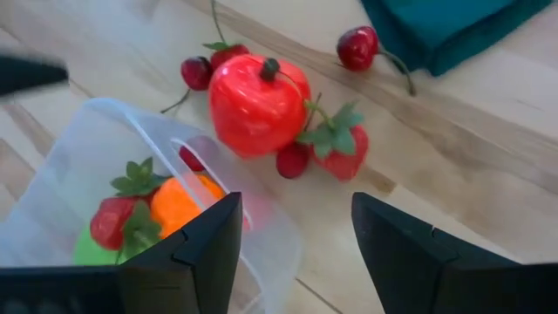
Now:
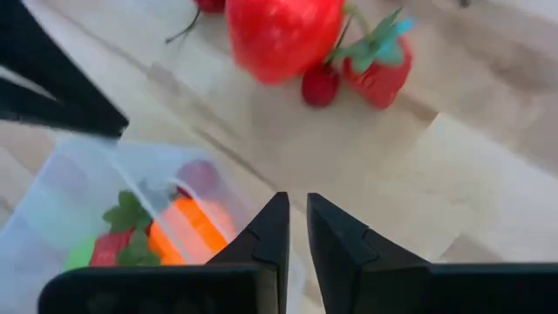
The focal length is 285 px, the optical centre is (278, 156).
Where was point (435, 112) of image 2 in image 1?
[393, 184]
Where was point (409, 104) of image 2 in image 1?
[370, 176]
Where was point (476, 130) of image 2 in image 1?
[429, 202]
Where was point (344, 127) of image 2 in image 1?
[316, 194]
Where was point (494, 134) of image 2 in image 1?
[444, 206]
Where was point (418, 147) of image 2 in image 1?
hidden
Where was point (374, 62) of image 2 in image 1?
[332, 149]
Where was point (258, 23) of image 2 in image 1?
[234, 116]
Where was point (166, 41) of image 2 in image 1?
[162, 110]
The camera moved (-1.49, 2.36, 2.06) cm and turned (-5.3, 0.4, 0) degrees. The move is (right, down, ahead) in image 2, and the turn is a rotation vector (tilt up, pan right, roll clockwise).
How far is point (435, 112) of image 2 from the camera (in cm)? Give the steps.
Match in image 1: (393, 184)
Lens distortion: small
Without the rotation = (393, 184) rotated by (5.3, -0.4, 0) degrees = (390, 158)
Disparity in y = 158 − 112 = 46 px
Pixels from centre = 158 − 156 = 2 px
Depth = (focal length × move down − pixels from centre × move ahead) ÷ disparity = (285 × 2.36 − 2 × 2.06) ÷ 46 = (672.6 − 4.12) ÷ 46 = 668.48 ÷ 46 = 14.5 cm
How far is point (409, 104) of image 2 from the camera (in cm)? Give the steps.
Match in image 1: (370, 176)
Lens distortion: small
Without the rotation = (370, 176) rotated by (5.3, -0.4, 0) degrees = (368, 150)
Disparity in y = 150 − 104 = 46 px
Pixels from centre = 150 − 156 = -6 px
Depth = (focal length × move down − pixels from centre × move ahead) ÷ disparity = (285 × 2.36 − (-6) × 2.06) ÷ 46 = (672.6 − (-12.36)) ÷ 46 = 684.96 ÷ 46 = 14.9 cm
